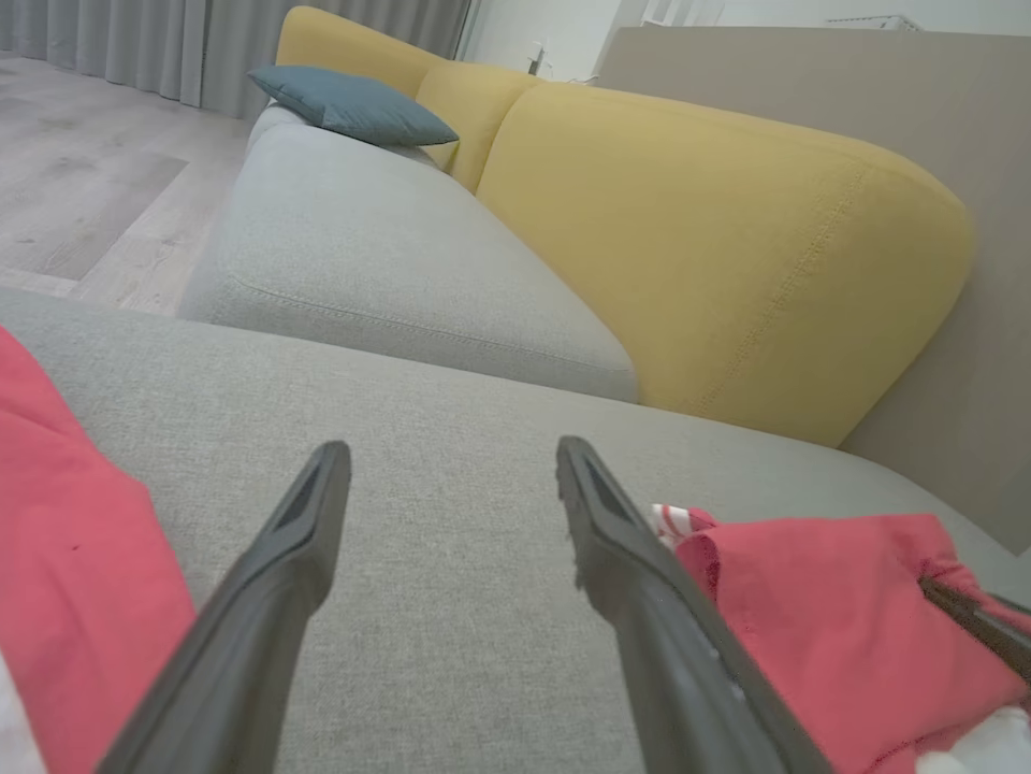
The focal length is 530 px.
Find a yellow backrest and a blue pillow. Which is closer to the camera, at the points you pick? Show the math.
Yellow backrest: pixel (757, 243), depth ≈ 61.7 cm
Blue pillow: pixel (351, 105), depth ≈ 144.1 cm
Comparison: 61.7 < 144.1
Closer: yellow backrest
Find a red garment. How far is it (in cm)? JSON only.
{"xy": [886, 681], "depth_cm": 21.1}
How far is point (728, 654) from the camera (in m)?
0.06
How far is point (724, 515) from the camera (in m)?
0.34
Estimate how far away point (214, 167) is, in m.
2.04
